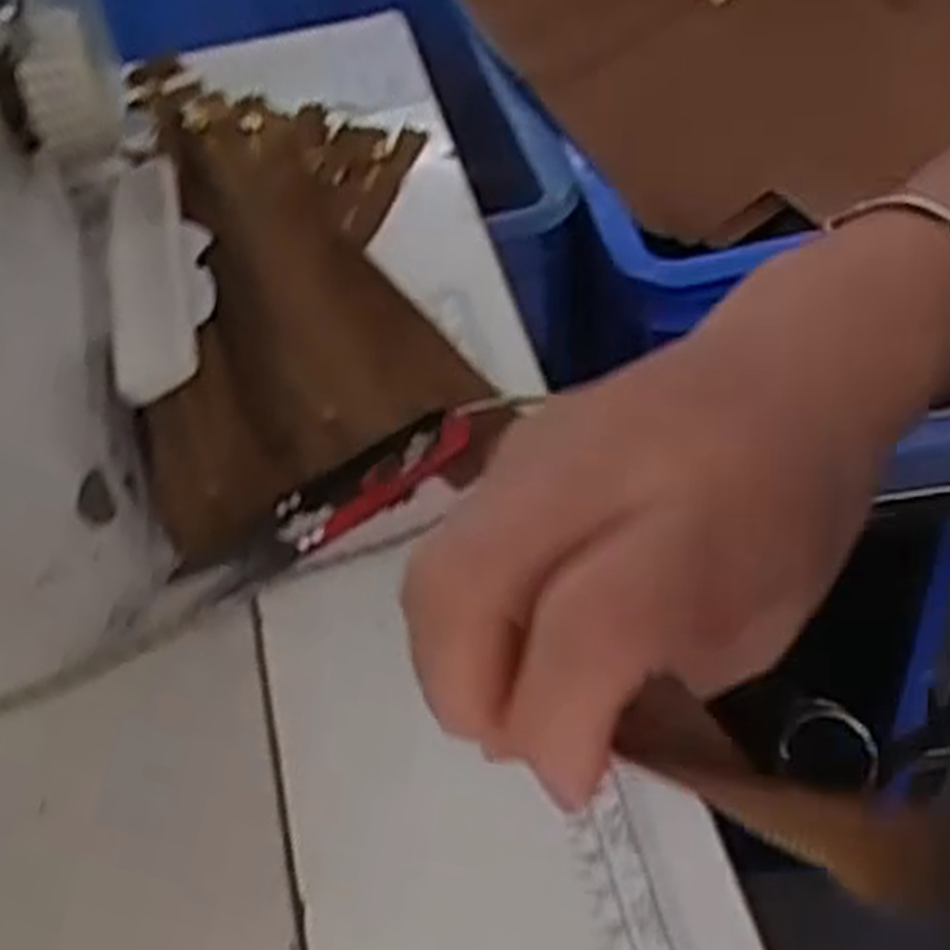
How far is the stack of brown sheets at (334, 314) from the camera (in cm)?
47.7
